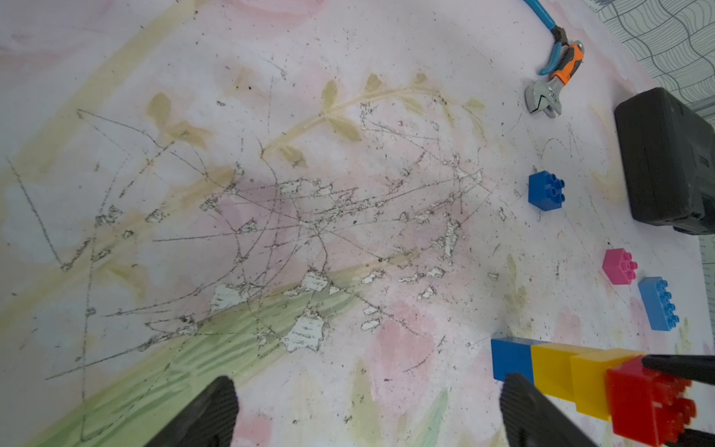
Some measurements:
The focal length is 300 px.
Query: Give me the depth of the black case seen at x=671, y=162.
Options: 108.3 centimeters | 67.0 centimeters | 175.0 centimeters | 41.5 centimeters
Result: 41.5 centimeters
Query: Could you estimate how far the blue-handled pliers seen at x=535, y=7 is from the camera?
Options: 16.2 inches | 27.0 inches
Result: 16.2 inches
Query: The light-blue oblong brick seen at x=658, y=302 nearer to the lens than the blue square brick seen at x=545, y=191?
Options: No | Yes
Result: No
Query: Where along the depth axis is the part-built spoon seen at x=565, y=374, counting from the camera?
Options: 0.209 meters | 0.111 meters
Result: 0.209 meters
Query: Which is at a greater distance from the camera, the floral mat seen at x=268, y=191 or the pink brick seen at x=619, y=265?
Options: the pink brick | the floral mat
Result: the pink brick
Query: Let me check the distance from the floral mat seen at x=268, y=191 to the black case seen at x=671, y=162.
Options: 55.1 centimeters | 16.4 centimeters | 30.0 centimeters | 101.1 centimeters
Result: 55.1 centimeters
